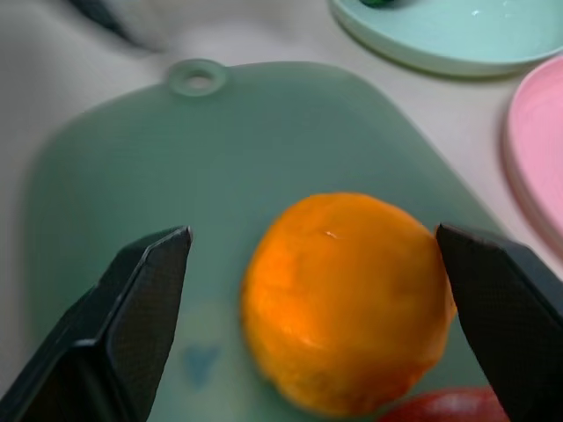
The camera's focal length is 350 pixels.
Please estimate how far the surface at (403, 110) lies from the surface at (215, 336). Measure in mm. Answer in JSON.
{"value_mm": 175}

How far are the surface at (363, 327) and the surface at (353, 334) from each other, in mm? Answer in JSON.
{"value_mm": 3}

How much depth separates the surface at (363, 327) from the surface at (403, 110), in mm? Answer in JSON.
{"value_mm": 132}

